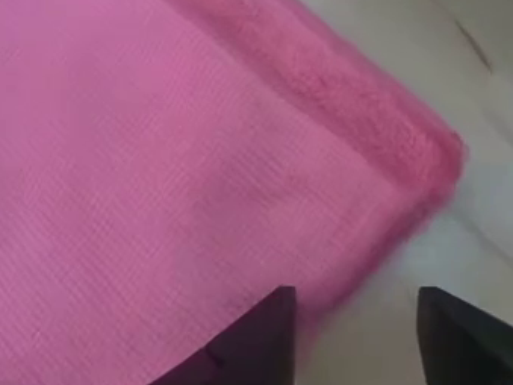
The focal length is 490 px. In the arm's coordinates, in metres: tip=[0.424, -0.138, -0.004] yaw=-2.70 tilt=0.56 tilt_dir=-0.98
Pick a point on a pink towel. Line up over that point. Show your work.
Pink towel: at (121, 149)
Where the gripper would land: (358, 304)
Gap right in the image ~ -0.062 m
Gap up in the image ~ 0.040 m
Image right, in the arm's axes = (cos(yaw), sin(yaw)) = (cos(-2.70), sin(-2.70)) = (-0.904, -0.427)
Image up, in the arm's axes = (-sin(yaw), cos(yaw)) = (0.427, -0.904)
Move = gap right * image right + gap up * image up = -0.062 * (-0.904, -0.427) + 0.040 * (0.427, -0.904) = (0.073, -0.010) m
New position = tip + move = (0.424, -0.138) + (0.073, -0.010) = (0.497, -0.148) m
Length of the move = sqrt(0.073**2 + (-0.010)**2) = 0.074 m
Lined up already (within 0.02 m)? 0.074 >= 0.02, so no
